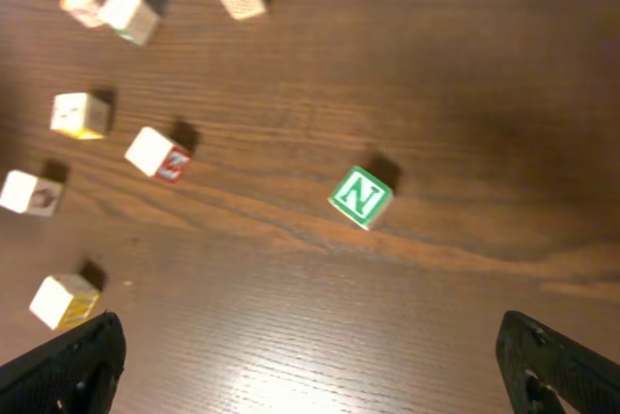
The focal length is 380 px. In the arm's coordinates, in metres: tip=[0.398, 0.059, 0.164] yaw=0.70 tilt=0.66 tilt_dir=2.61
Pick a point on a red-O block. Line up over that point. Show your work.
Red-O block: at (157, 155)
Spot straight below the gripper: (367, 304)
Gap right in the picture ≈ -0.151 m
Gap up in the picture ≈ 0.108 m
Picture right, in the arm's axes = (cos(yaw), sin(yaw)) = (cos(0.70), sin(0.70)) = (0.765, 0.644)
Picture up, in the arm's axes = (-sin(yaw), cos(yaw)) = (-0.644, 0.765)
Move = gap right * picture right + gap up * picture up = -0.151 * (0.765, 0.644) + 0.108 * (-0.644, 0.765) = (-0.185, -0.015) m
New position = tip + move = (0.398, 0.059) + (-0.185, -0.015) = (0.213, 0.044) m
Length of the move = sqrt((-0.185)^2 + (-0.015)^2) = 0.186 m
Lined up already (within 0.02 m)? 0.186 >= 0.02, so no
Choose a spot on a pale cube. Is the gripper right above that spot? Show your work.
Pale cube: at (30, 192)
Spot straight below the gripper: (367, 304)
Gap right in the picture ≈ -0.271 m
Gap up in the picture ≈ 0.085 m
Picture right, in the arm's axes = (cos(yaw), sin(yaw)) = (cos(0.70), sin(0.70)) = (0.765, 0.644)
Picture up, in the arm's axes = (-sin(yaw), cos(yaw)) = (-0.644, 0.765)
Move = gap right * picture right + gap up * picture up = -0.271 * (0.765, 0.644) + 0.085 * (-0.644, 0.765) = (-0.262, -0.109) m
New position = tip + move = (0.398, 0.059) + (-0.262, -0.109) = (0.136, -0.050) m
Length of the move = sqrt((-0.262)^2 + (-0.109)^2) = 0.284 m
Lined up (within 0.02 m)? 0.284 >= 0.02, so no
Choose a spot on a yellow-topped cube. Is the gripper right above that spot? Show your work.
Yellow-topped cube: at (79, 109)
Spot straight below the gripper: (367, 304)
Gap right in the picture ≈ -0.229 m
Gap up in the picture ≈ 0.152 m
Picture right, in the arm's axes = (cos(yaw), sin(yaw)) = (cos(0.70), sin(0.70)) = (0.765, 0.644)
Picture up, in the arm's axes = (-sin(yaw), cos(yaw)) = (-0.644, 0.765)
Move = gap right * picture right + gap up * picture up = -0.229 * (0.765, 0.644) + 0.152 * (-0.644, 0.765) = (-0.273, -0.031) m
New position = tip + move = (0.398, 0.059) + (-0.273, -0.031) = (0.125, 0.028) m
Length of the move = sqrt((-0.273)^2 + (-0.031)^2) = 0.275 m
Lined up (within 0.02 m)? 0.275 >= 0.02, so no
